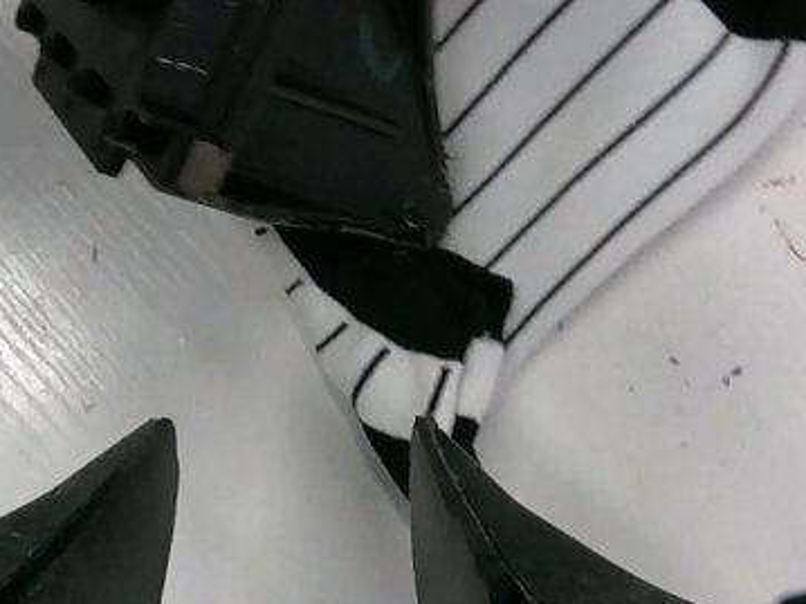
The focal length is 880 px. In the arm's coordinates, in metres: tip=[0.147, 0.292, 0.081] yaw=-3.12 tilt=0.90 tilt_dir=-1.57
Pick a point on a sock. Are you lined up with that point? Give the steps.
Sock: at (634, 39)
Where the gripper would land if lowered vertically: (295, 416)
Offset right in the image ≈ 0.088 m
Offset up in the image ≈ 0.096 m
Image right, in the arm's axes = (cos(yaw), sin(yaw)) = (cos(-3.12), sin(-3.12)) = (-1.000, -0.022)
Image up, in the arm's axes = (-sin(yaw), cos(yaw)) = (0.022, -1.000)
Move = offset right × image right + offset up × image up = 0.088 × (-1.000, -0.022) + 0.096 × (0.022, -1.000) = (-0.086, -0.098) m
Goal = tip + move = (0.147, 0.292) + (-0.086, -0.098) = (0.061, 0.194) m
Length of the move = √((-0.086)² + (-0.098)²) = 0.130 m
Lined up (within 0.02 m)? 0.130 ≥ 0.02, so no
